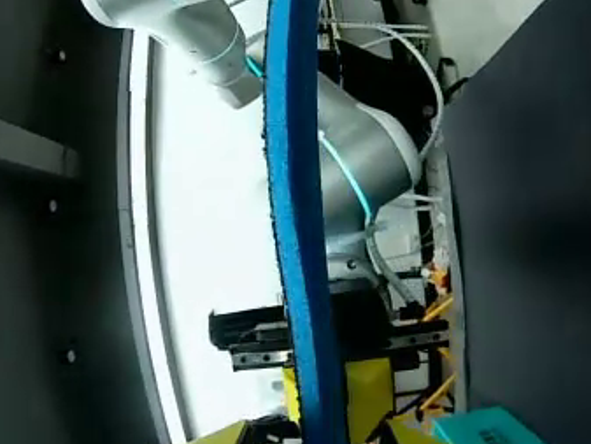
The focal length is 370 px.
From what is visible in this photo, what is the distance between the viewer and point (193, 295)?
3.191m

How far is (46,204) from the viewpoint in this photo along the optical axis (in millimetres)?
2752

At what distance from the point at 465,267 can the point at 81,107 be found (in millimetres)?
3466

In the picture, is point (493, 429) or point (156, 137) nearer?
point (493, 429)

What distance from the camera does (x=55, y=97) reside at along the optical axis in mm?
2829

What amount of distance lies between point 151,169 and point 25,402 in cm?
229.5

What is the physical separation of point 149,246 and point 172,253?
0.232 m

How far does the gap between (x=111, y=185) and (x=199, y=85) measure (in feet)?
3.968

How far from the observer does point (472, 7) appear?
1.865 meters

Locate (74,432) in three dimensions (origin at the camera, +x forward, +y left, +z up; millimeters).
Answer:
(2453, 2011, -1740)

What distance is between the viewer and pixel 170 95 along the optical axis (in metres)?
3.290

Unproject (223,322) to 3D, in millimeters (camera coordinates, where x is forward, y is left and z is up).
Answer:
(2318, 474, -639)

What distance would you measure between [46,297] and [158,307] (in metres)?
1.073

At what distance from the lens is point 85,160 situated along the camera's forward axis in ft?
9.677

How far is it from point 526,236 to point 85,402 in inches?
141.52

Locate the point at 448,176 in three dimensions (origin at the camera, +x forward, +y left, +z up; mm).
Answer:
(885, -383, 126)

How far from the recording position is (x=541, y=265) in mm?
496

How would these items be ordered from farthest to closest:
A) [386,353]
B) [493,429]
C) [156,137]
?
[156,137], [493,429], [386,353]

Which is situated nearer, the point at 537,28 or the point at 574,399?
the point at 574,399

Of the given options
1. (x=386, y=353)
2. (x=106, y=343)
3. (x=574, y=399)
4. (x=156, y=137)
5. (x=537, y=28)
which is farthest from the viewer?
(x=156, y=137)

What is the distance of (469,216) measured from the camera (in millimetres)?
779

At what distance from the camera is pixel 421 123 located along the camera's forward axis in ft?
7.901

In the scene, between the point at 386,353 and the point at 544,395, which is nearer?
the point at 386,353
